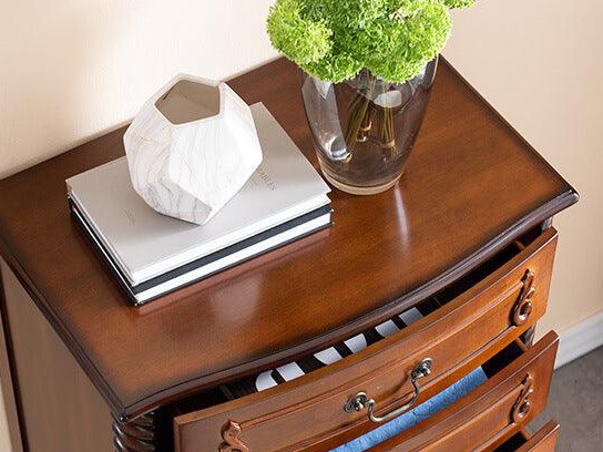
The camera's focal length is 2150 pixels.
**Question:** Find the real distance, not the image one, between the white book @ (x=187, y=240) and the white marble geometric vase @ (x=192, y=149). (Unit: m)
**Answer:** About 0.11m.

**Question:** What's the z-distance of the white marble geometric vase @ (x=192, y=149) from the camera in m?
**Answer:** About 2.35m.

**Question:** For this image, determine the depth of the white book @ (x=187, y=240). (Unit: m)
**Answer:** About 2.40m.

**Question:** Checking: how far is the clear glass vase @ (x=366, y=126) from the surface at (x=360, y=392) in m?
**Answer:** About 0.30m.

